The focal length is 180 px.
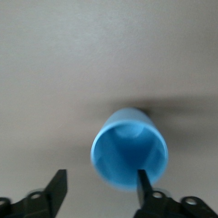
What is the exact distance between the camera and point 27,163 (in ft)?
1.00

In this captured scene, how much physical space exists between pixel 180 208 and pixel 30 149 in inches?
10.26

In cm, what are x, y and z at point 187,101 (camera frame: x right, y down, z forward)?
(11.3, -1.1, 24.9)

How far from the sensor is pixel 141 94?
0.25 metres

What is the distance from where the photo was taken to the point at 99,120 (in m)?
0.27

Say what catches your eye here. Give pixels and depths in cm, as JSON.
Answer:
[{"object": "blue cup", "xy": [129, 147], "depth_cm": 25.7}]

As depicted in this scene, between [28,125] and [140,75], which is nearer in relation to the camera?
[140,75]

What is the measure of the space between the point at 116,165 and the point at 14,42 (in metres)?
0.22

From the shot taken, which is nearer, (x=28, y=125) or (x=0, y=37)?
(x=0, y=37)

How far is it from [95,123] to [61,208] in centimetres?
18.2

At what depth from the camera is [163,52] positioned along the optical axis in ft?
0.77

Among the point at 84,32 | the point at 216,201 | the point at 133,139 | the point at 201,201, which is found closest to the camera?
the point at 201,201

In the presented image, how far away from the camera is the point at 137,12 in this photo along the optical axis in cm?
22.6

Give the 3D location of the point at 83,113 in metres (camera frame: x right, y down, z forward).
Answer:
(-0.039, 0.007, 0.271)

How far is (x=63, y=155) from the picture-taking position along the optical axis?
29.3 centimetres

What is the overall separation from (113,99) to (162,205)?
0.578ft

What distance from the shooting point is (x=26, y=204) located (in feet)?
0.34

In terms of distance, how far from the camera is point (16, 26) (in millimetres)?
245
